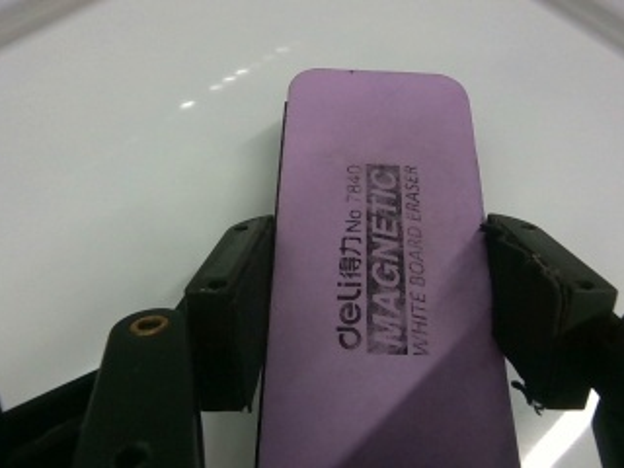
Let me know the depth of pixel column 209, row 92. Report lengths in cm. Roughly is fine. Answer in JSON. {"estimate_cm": 16}
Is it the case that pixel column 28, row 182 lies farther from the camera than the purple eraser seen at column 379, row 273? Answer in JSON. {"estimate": true}
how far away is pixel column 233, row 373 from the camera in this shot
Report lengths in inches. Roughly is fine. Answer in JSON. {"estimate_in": 3}
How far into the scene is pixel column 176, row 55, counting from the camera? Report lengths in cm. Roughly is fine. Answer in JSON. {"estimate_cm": 16}
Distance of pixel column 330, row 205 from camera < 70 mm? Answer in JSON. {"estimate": false}
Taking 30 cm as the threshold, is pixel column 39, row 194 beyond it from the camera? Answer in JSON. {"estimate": false}
